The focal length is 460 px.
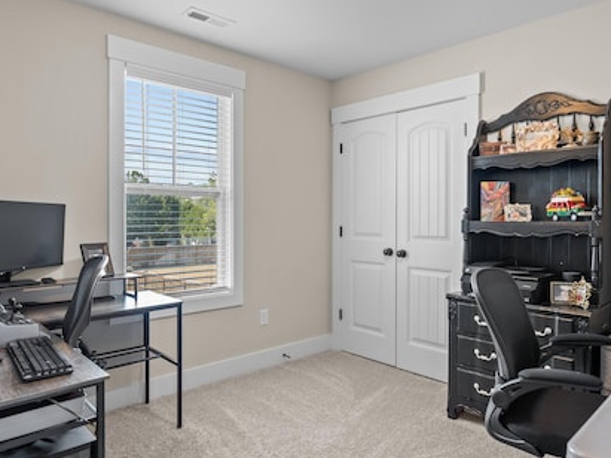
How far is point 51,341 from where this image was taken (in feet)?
6.45

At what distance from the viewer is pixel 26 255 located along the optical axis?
2.59 meters

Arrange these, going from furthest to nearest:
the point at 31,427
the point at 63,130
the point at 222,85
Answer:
the point at 222,85
the point at 63,130
the point at 31,427

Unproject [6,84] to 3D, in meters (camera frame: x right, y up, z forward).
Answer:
(-1.68, 0.82, 2.67)

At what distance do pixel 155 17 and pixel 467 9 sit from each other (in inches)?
79.5

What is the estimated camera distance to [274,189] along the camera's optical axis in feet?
13.0

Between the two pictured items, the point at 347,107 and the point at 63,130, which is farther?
the point at 347,107

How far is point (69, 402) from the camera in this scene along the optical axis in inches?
64.7

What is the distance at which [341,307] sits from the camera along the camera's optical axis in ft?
14.3

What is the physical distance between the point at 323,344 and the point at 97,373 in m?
2.93

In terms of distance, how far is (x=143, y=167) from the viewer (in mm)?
3258

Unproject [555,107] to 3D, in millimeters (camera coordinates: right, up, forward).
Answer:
(1603, 777, 2855)

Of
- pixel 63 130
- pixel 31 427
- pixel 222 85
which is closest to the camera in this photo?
pixel 31 427

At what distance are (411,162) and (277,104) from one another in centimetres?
125

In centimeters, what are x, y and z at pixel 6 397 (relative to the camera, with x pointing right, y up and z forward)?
(-88, -49, 143)

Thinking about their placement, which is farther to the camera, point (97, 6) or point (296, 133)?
point (296, 133)

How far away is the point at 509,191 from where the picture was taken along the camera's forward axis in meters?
3.05

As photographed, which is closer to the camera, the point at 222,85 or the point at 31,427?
the point at 31,427

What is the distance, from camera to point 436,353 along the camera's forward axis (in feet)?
11.8

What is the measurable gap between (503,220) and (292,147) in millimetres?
1902

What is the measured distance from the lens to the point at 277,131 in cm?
395

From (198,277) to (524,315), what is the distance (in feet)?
7.76

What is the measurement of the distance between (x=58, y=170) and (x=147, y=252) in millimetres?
779
